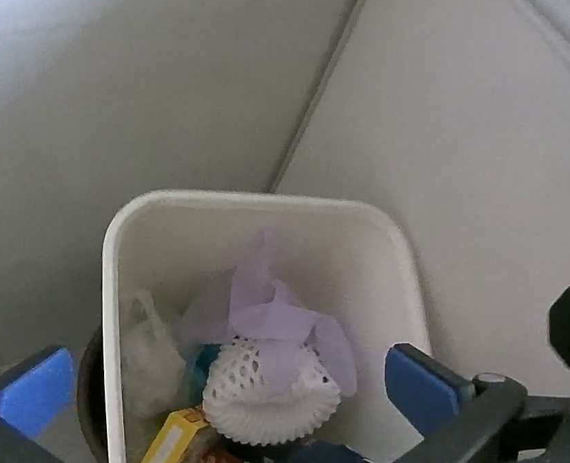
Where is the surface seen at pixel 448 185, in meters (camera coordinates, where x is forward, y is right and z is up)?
(0.306, 0.103, 0.028)

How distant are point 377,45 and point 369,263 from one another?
0.500 ft

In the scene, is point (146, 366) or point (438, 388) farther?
point (146, 366)

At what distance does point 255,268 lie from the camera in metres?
0.363

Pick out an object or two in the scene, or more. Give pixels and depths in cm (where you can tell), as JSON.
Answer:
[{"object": "yellow box", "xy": [165, 448], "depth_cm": 32.6}, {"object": "clear plastic bag", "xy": [148, 355]}, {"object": "white foam fruit net", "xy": [268, 400]}, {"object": "white bin", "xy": [254, 205], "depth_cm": 33.2}, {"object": "white cabinet panel", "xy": [542, 122], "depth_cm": 23.4}]

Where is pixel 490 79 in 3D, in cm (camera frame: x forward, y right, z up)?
(25.7, 11.6, 8.3)

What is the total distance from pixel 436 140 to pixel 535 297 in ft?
0.376

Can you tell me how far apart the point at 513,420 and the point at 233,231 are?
0.912ft

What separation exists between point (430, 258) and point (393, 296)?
35 millimetres

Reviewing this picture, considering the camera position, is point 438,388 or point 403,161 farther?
point 403,161

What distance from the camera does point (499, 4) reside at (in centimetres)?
23.6

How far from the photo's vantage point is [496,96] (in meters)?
0.257

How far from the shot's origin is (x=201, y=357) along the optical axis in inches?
14.99

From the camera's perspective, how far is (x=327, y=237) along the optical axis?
1.188ft

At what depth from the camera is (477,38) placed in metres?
0.257

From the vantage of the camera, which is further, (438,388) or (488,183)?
(488,183)

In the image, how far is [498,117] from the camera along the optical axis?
260mm

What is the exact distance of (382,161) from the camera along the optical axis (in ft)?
1.169
